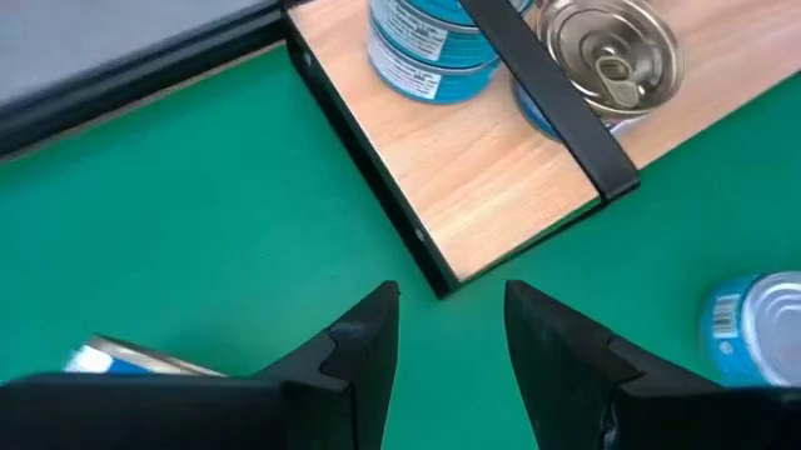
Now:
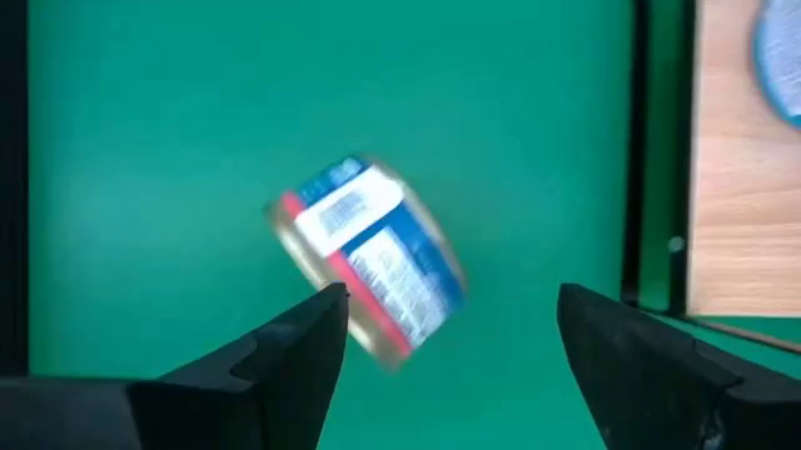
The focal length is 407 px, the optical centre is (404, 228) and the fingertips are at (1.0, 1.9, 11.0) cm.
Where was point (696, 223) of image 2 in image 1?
[417, 211]
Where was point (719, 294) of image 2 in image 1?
[472, 251]
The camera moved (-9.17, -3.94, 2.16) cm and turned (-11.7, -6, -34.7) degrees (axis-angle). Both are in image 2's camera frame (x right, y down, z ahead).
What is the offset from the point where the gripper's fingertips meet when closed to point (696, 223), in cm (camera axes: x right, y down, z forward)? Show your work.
Match in image 1: (417, 211)
Lens distortion: small
Corrected for the turn = (417, 211) rotated by (11.7, 6, 34.7) degrees = (491, 154)
Parallax in x = 491 - 696 = -205 px
Pixels from centre = 491 - 404 = 87 px
Depth = (focal length × move right - pixels from centre × move ahead) / parallax = (407 × (-9.17) - 87 × 2.16) / (-205) = (-3732.19 - 187.92) / (-205) = -3920.11 / (-205) = 19.1 cm
Right of the camera ≈ 13.9 cm
Down from the camera ≈ -0.3 cm
From the fingertips = (right, down, depth) - fingertips = (13.9, -0.3, 19.1) - (1.0, 1.9, 11.0) = (12.9, -2.2, 8.1) cm
Would closing now pinch that exact spot? no
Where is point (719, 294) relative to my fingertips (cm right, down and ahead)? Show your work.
Match in image 1: (472, 251)
Lens distortion: small
Corrected for the turn = (472, 251) rotated by (11.7, 6, 34.7) degrees = (513, 220)
Parallax in x = 513 - 719 = -206 px
Pixels from centre = 513 - 404 = 109 px
Depth = (focal length × move right - pixels from centre × move ahead) / parallax = (407 × (-9.17) - 109 × 2.16) / (-206) = (-3732.19 - 235.44) / (-206) = -3967.63 / (-206) = 19.3 cm
Right of the camera ≈ 15.2 cm
Down from the camera ≈ 3.2 cm
From the fingertips = (right, down, depth) - fingertips = (15.2, 3.2, 19.3) - (1.0, 1.9, 11.0) = (14.2, 1.3, 8.3) cm
Would closing now pinch that exact spot? no
